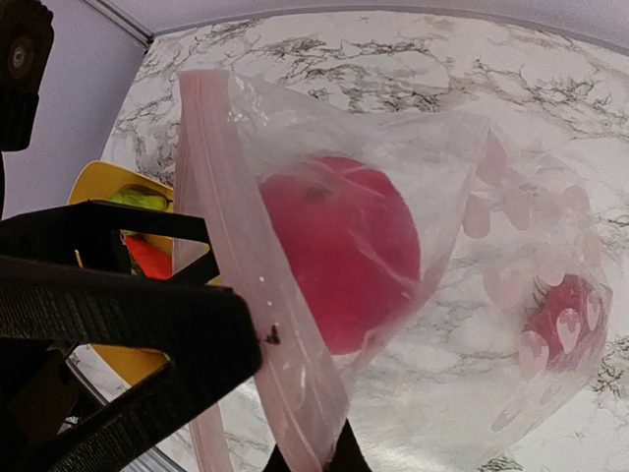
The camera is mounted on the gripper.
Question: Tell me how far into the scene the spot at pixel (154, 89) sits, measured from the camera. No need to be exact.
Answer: Around 56 centimeters

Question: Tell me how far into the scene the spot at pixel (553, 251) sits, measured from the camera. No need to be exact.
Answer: Around 26 centimeters

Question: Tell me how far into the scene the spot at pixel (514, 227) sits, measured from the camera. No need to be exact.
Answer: Around 27 centimeters

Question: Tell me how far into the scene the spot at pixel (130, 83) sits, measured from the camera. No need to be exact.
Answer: Around 67 centimeters

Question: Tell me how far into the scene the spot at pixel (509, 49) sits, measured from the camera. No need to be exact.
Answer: Around 31 centimeters

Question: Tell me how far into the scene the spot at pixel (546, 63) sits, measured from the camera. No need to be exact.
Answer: Around 29 centimeters

